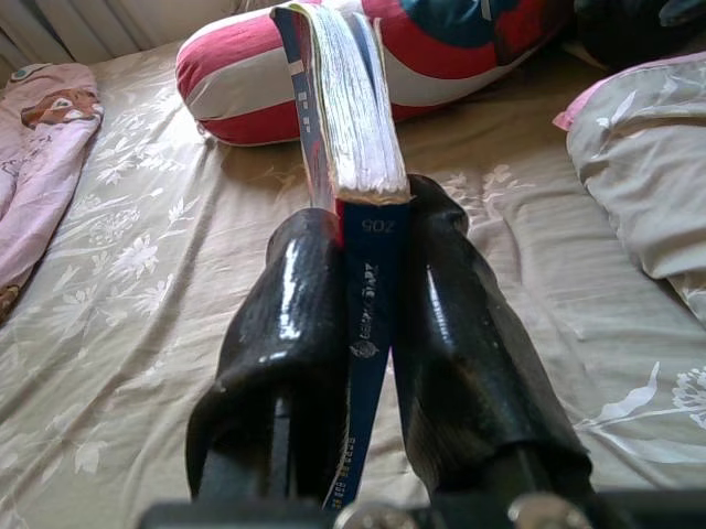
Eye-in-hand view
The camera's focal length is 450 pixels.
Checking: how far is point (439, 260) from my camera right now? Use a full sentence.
The z-distance from the camera to point (439, 260) is 6.7 centimeters.
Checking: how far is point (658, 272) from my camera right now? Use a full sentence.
The z-distance from the camera to point (658, 272) is 40.2 centimeters.
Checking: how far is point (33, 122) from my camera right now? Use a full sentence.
The z-distance from the camera to point (33, 122) is 97.9 centimeters.
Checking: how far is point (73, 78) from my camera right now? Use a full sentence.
The z-distance from the camera to point (73, 78) is 111.6 centimeters.
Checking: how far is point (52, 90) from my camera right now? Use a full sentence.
The z-distance from the camera to point (52, 90) is 106.7 centimeters.
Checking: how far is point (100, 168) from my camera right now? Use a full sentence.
The z-distance from the camera to point (100, 168) is 87.2 centimeters.
